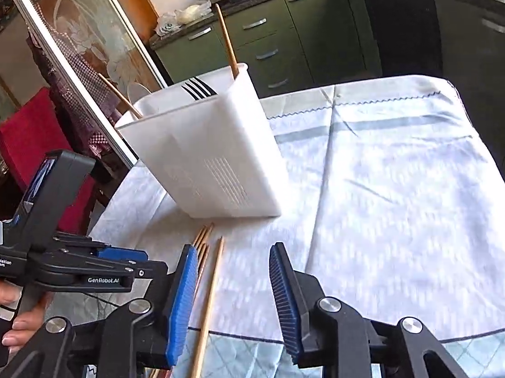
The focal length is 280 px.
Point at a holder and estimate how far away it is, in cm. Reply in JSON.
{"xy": [213, 155], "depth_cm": 26.1}
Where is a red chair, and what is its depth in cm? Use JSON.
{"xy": [36, 146], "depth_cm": 94.4}
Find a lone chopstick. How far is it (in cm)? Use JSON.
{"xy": [201, 341], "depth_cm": 23.5}
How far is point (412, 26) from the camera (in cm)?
85.7
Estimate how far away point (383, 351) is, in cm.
6.5
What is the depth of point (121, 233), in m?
0.420
